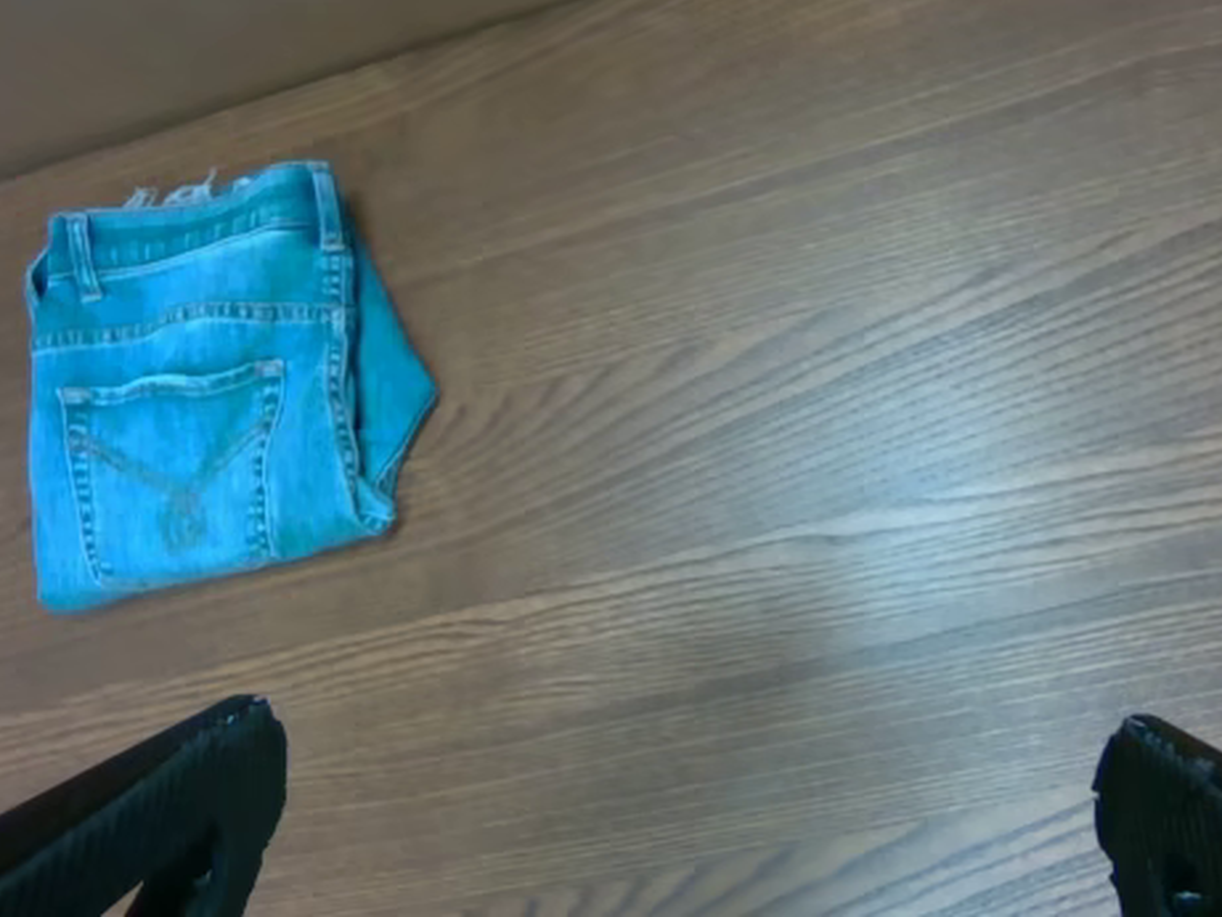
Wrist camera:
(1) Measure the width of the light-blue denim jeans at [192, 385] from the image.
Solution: 8.9 inches
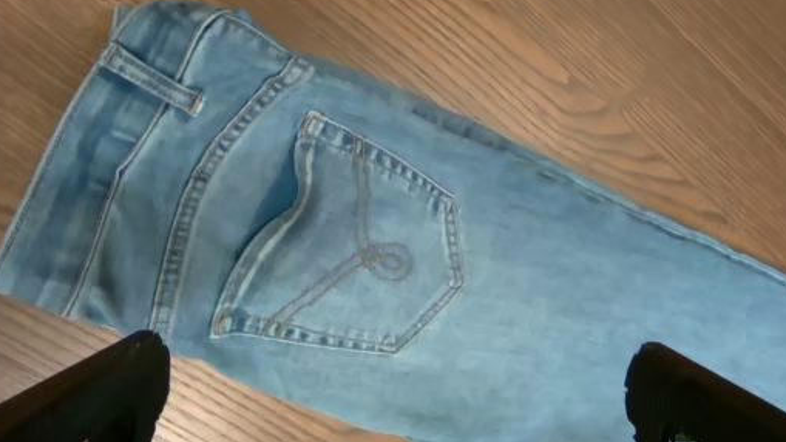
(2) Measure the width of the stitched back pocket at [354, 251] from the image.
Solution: 5.4 inches
